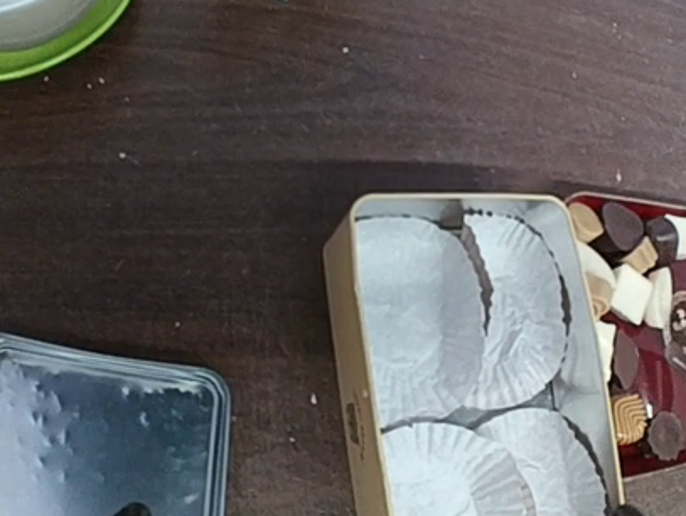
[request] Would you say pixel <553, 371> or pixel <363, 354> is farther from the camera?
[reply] That's pixel <553, 371>.
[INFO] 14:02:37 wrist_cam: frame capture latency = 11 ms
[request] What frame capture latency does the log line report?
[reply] The log line reports a frame capture latency of 11 ms.
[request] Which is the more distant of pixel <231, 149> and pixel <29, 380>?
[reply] Pixel <231, 149>, I'd say.
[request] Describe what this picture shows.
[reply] A dark wooden table holds an open gold tin with white pleated paper liners, a red container of chocolate-like sweets, a clear plastic container or lid, and part of a green-rimmed round dish.
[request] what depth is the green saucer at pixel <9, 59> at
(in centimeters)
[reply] The camera is 25.2 centimeters from the green saucer at pixel <9, 59>.
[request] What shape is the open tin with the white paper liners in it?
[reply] Rectangular with rounded corners
